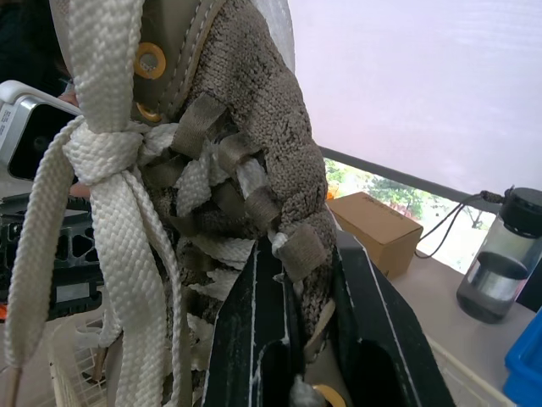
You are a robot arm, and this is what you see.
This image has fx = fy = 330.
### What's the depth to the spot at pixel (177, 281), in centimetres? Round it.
9 centimetres

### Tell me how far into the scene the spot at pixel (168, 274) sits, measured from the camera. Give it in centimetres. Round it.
9 centimetres

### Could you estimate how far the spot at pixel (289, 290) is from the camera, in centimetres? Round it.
7 centimetres

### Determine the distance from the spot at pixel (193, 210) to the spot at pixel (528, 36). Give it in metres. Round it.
0.68 metres

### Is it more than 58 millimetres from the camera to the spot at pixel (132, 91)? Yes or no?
yes

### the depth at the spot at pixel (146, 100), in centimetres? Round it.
8 centimetres

